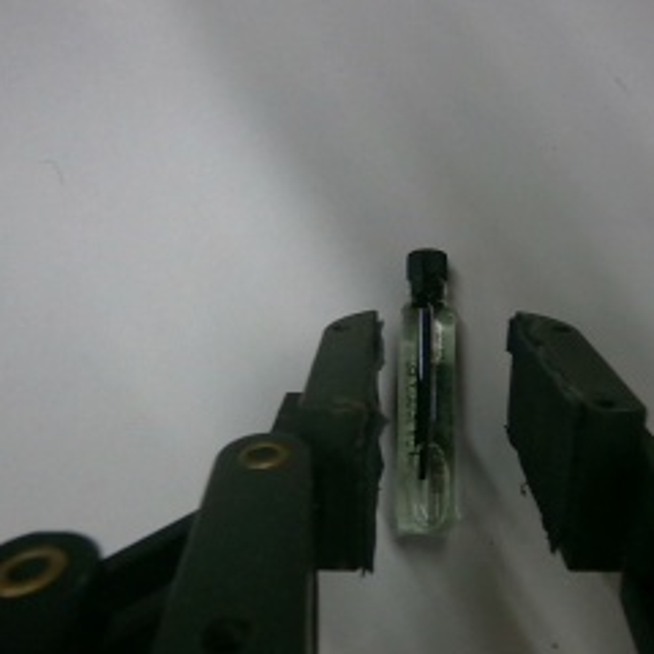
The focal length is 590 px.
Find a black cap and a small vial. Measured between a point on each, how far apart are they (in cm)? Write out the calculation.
Black cap: at (429, 265), depth ≈ 11.5 cm
Small vial: at (429, 344), depth ≈ 11.1 cm
Gap in the image plane ≈ 1.5 cm
Depth gap = 11.5 - 11.1 = 0.4 cm
Distance = √(gap in the image plane² + depth gap²) = √(1.5² + 0.4²) = 1.6 cm
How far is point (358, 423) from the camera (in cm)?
7.3
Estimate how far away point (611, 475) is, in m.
0.072
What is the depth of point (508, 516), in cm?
11.0
